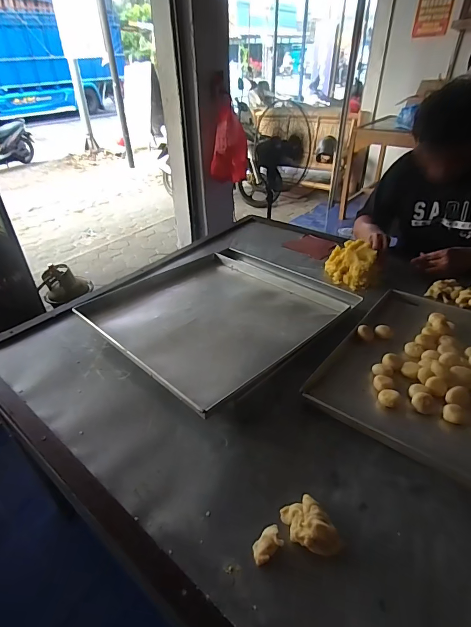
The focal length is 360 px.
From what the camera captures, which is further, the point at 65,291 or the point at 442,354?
the point at 65,291

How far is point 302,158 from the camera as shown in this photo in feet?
6.966

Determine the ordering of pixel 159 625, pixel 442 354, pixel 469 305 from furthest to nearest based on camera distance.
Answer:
pixel 469 305, pixel 442 354, pixel 159 625

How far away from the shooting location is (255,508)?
541 millimetres

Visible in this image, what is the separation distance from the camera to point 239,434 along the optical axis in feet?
2.072

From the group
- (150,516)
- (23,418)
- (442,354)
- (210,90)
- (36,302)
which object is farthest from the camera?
(36,302)

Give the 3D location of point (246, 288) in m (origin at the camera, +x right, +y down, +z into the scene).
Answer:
(0.030, -0.069, 1.052)

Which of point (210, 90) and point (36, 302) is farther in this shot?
point (36, 302)

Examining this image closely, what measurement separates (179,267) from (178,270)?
0.012 meters

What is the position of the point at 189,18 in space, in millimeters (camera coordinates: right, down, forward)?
(-215, -1327, 1696)

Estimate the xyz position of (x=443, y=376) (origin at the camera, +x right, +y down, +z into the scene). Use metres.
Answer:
(0.407, 0.126, 0.716)

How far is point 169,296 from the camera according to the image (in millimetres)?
1001

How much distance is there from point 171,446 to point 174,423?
40 mm

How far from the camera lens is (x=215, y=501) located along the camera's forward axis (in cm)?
55.3

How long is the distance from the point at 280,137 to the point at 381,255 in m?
1.273

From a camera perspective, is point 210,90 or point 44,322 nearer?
point 44,322

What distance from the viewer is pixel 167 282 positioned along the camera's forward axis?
1062 mm

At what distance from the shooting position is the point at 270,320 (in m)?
0.912

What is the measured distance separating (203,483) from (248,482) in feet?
0.249

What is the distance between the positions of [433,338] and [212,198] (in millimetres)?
1622

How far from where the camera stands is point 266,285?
1.068 m

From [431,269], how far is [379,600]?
2.917 ft

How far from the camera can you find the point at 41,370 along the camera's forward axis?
2.537 ft
